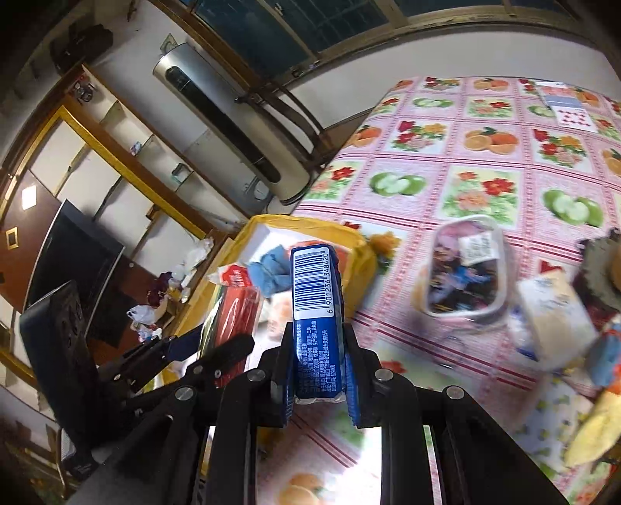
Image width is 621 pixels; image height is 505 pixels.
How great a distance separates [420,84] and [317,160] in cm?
79.7

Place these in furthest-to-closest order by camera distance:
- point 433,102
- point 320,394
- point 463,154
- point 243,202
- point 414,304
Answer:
point 243,202 → point 433,102 → point 463,154 → point 414,304 → point 320,394

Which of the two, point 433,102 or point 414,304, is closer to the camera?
point 414,304

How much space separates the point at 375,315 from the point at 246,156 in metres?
1.826

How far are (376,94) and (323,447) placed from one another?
1573 millimetres

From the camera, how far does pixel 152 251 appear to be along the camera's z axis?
167.1 cm

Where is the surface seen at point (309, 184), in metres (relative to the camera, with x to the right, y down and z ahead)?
(-0.066, -0.744, 2.064)

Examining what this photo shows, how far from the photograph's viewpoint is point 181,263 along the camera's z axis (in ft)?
6.006

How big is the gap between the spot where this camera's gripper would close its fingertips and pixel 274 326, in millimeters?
130

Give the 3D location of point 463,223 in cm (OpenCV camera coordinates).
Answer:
(13.1, -3.9, 18.2)

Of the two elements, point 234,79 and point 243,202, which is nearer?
point 234,79

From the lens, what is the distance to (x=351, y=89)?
118.2 cm

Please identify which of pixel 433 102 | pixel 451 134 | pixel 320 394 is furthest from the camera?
pixel 433 102

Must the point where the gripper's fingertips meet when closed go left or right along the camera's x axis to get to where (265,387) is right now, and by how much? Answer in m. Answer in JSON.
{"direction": "left", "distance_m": 0.019}

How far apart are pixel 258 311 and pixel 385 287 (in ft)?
0.429

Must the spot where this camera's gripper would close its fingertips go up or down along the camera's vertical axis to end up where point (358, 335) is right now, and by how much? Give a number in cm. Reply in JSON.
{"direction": "down", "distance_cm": 3.0}

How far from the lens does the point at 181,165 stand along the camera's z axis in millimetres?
1576

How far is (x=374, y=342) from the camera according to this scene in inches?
8.37

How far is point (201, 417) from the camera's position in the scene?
62 millimetres

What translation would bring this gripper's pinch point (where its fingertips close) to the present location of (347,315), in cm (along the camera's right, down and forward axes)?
(3.0, 1.1, 10.4)

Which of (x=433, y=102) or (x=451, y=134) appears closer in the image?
(x=451, y=134)

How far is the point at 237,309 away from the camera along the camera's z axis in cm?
16.8

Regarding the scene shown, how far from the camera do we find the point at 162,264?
175.1 cm

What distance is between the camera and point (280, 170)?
1861 mm

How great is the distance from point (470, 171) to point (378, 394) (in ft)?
0.981

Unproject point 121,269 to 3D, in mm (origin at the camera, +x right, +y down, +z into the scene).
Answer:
(-1595, 19, 1471)

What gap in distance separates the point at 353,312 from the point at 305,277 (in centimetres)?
13.8
